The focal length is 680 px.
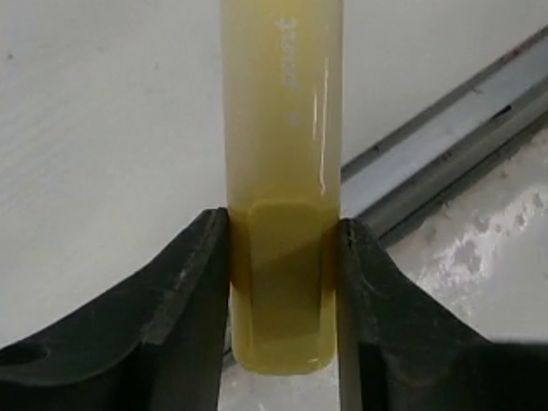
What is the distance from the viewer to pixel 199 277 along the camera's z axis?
0.345 feet

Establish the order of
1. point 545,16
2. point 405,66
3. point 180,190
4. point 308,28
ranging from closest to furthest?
1. point 308,28
2. point 180,190
3. point 405,66
4. point 545,16

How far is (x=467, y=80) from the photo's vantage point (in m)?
0.35

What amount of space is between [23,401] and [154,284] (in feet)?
0.18

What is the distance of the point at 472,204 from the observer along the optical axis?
1.187ft

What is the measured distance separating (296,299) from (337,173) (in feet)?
0.09

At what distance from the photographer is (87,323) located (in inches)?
3.44

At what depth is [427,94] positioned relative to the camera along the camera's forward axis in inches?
13.37

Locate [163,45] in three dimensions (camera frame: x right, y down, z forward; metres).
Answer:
(-0.048, -0.069, 0.290)

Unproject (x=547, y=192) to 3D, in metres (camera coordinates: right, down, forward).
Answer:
(0.156, -0.007, 0.379)

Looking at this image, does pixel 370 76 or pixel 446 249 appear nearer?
pixel 370 76

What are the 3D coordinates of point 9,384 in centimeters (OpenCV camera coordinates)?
(-1.7, 1.1, 4.5)

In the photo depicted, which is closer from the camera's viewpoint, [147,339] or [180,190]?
[147,339]

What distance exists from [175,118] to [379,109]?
10.2cm

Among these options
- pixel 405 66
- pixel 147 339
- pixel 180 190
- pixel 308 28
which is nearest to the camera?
pixel 147 339

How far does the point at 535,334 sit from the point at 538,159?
0.344 ft

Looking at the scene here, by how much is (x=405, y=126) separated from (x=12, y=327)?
205 millimetres

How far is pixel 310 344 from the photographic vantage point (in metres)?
0.14

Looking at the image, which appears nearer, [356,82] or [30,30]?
[30,30]

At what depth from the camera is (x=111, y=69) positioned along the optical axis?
0.935 ft

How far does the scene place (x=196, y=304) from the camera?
3.92 inches

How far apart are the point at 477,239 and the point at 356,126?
9.9 centimetres

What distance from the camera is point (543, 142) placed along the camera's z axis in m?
0.37
